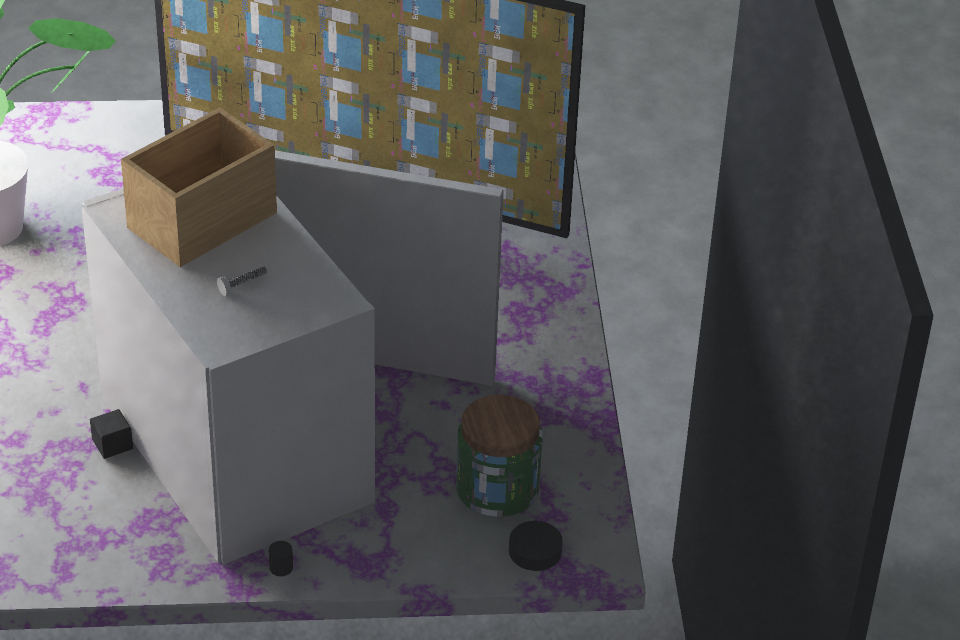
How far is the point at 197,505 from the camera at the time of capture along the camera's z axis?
236.5 cm

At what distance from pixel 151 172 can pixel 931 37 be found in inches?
106.92

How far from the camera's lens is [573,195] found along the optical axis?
111.58 inches

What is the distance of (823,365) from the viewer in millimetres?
2494

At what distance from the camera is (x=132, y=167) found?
7.467 feet

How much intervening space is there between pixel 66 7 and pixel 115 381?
7.759ft

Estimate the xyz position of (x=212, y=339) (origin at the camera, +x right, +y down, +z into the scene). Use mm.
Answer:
(-254, 19, 2222)

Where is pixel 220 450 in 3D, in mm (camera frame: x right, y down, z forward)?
(-251, 126, 2263)

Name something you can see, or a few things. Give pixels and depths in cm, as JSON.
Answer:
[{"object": "cap", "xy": [280, 558], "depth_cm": 234.0}, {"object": "bolt", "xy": [227, 284], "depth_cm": 225.7}]

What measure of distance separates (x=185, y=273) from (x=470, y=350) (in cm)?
38.5

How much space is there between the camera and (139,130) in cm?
290.7

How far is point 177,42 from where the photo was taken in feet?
8.760

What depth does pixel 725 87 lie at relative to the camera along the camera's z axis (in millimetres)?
4552

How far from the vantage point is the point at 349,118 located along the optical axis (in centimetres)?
265.0

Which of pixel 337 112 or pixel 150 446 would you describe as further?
pixel 337 112

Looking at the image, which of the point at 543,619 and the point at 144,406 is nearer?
the point at 144,406

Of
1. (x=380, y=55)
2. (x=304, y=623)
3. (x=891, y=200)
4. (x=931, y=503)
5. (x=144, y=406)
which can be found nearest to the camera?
(x=891, y=200)

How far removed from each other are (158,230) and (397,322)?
0.348m
